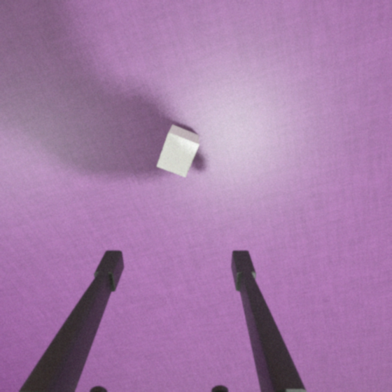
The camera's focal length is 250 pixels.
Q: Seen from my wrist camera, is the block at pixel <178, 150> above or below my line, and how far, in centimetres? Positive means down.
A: -4.5
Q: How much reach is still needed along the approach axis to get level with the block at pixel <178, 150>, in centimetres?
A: 9.1
